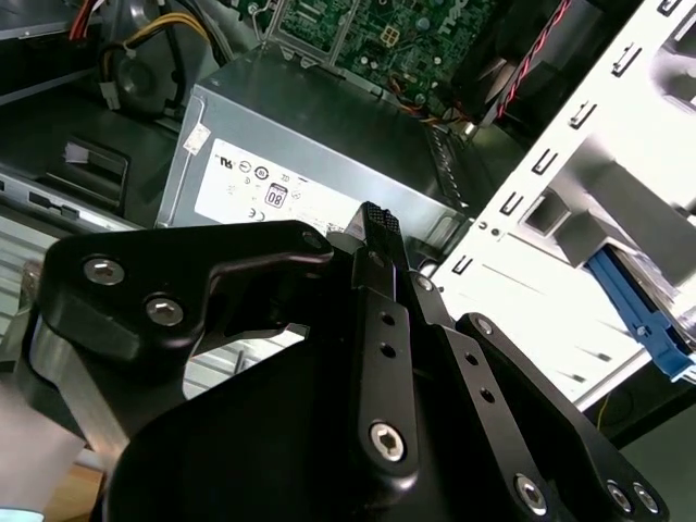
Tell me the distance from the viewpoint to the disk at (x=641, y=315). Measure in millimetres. 290
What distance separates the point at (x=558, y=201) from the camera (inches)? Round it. 13
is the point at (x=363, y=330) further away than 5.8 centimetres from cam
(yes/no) Yes
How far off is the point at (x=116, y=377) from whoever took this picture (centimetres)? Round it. 7
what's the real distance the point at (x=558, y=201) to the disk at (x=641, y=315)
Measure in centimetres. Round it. 10
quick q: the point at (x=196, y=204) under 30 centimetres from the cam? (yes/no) Yes
